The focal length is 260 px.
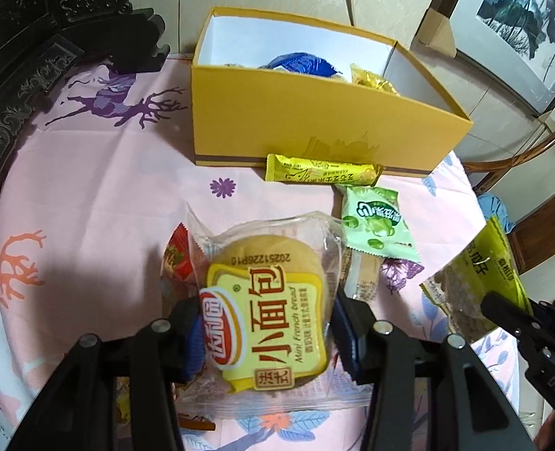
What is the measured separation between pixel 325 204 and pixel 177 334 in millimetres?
224

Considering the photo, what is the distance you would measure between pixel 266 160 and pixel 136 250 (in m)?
0.153

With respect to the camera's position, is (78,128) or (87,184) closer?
(87,184)

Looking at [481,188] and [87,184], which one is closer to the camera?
[87,184]

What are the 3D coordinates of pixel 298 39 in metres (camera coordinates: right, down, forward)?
(0.035, -0.296, 0.331)

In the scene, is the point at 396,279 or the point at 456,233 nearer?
the point at 396,279

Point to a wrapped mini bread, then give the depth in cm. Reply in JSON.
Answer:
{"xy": [267, 294], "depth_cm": 8.6}

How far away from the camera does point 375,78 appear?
269 mm

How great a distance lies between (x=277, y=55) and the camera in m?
0.359

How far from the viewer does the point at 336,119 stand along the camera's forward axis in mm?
224

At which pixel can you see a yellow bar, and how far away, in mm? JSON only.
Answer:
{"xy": [322, 170], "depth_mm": 262}

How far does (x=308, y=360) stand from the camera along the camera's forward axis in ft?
0.260

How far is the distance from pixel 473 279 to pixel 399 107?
0.171 metres

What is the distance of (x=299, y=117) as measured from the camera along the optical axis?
220mm

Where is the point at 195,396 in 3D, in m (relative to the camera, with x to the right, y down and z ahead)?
(-0.038, 0.083, 0.100)

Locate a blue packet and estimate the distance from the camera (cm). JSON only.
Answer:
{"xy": [299, 65], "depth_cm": 30.2}

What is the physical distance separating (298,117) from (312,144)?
3.9 cm

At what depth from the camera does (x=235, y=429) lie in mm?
155

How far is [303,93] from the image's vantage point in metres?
0.197

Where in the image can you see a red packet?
(177, 258)

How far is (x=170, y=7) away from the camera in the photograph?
30.3 cm

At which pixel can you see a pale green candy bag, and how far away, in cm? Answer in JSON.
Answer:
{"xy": [376, 225], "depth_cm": 24.6}

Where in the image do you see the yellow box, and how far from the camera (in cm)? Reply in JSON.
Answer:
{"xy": [313, 122], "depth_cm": 22.7}
